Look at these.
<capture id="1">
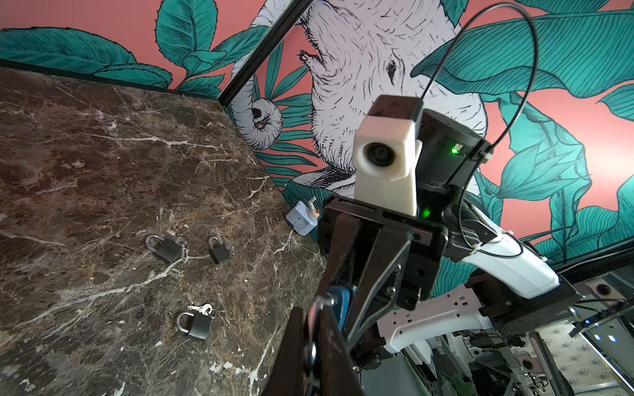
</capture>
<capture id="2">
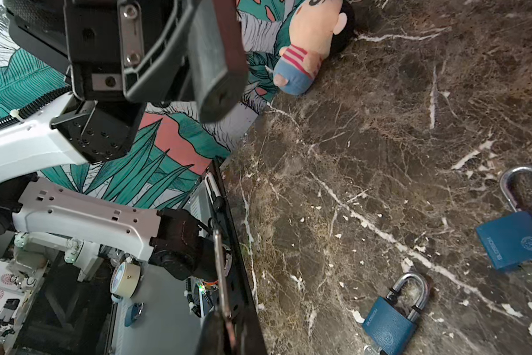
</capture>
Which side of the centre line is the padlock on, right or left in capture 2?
right
